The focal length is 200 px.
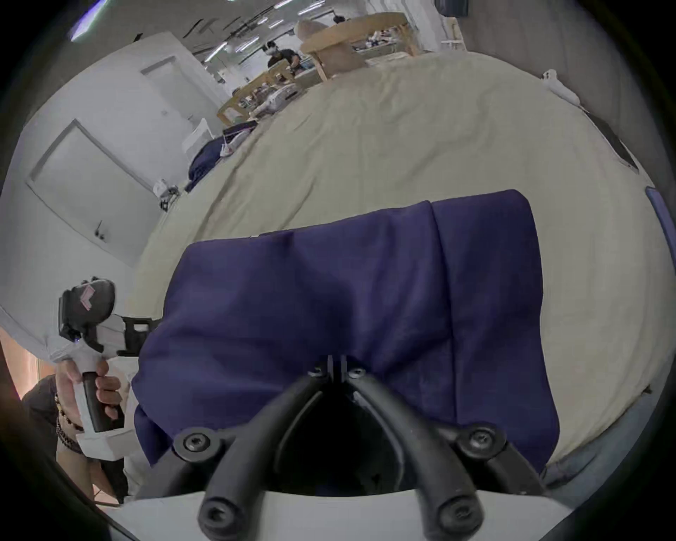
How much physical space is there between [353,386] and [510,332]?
3.79 inches

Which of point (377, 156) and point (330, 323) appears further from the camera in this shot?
point (377, 156)

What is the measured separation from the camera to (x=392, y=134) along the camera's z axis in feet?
0.671

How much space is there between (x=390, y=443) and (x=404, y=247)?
0.112 metres

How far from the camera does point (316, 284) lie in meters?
0.141

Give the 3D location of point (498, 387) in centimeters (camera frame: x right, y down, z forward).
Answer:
(9.1, 6.6, 7.6)

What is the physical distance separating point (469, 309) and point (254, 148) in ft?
1.850

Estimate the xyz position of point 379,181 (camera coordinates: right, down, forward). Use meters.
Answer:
(0.039, -0.087, 0.178)

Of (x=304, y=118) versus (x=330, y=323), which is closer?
(x=330, y=323)

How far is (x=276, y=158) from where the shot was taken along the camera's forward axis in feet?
1.031

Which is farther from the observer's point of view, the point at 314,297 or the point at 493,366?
the point at 314,297

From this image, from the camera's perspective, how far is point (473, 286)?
107mm

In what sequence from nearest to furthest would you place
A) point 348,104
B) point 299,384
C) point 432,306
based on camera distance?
1. point 299,384
2. point 432,306
3. point 348,104

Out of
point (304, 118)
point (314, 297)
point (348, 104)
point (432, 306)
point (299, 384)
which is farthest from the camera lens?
point (304, 118)

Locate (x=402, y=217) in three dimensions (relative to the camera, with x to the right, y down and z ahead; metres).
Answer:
(0.047, -0.039, 0.137)

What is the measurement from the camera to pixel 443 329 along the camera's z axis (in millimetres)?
107

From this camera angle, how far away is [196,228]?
0.357 metres

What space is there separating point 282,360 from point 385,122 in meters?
0.304

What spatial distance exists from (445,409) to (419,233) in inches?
4.48

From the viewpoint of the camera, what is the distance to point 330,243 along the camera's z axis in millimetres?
148

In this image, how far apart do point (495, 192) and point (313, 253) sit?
0.153m

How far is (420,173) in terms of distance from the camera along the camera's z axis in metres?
0.160

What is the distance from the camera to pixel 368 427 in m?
0.063
